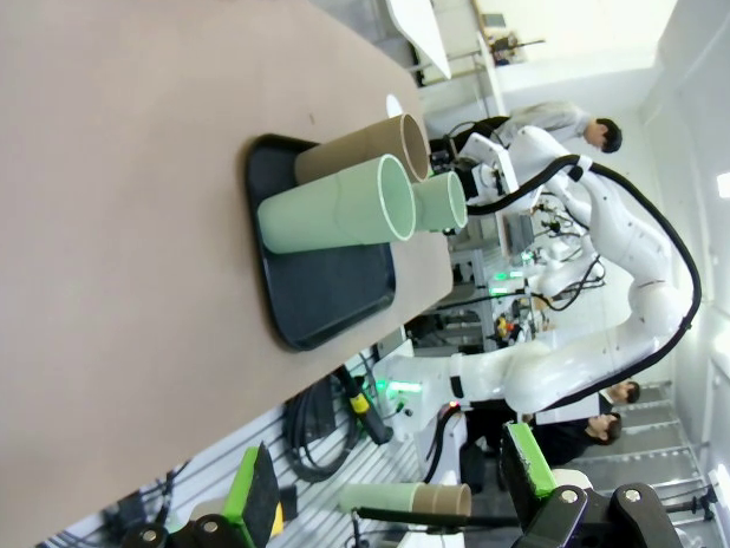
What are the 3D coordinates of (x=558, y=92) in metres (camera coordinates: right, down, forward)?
(1.919, -1.816, 3.735)

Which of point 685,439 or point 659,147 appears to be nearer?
point 685,439

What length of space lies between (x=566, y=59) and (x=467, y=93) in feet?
3.481

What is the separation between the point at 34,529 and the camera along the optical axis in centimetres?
19.5

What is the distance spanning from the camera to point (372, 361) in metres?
0.979

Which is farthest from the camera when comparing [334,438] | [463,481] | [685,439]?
[685,439]

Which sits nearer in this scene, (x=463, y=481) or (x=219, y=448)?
(x=219, y=448)

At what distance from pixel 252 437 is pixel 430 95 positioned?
4.135 metres

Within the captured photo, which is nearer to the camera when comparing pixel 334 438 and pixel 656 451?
pixel 334 438

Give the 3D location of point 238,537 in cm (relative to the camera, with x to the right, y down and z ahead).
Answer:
(-3.0, 6.2, 8.6)

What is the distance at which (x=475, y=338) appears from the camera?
2.684 metres

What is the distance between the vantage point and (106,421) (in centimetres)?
27.6

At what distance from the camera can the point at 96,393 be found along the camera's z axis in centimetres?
27.2

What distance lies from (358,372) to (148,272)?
0.642 m

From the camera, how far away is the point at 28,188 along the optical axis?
0.785 feet

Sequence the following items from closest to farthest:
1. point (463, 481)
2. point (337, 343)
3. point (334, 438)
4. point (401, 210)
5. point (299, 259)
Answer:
point (401, 210) → point (299, 259) → point (337, 343) → point (334, 438) → point (463, 481)

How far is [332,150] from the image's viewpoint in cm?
50.8

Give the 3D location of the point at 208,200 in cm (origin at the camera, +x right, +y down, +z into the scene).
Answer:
(-15.6, -7.4, 40.7)

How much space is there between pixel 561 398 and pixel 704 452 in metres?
3.481

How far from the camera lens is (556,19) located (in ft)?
12.314

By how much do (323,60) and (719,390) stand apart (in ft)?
12.723

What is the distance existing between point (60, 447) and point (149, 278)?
0.159m

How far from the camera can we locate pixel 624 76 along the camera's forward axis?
3.320 metres
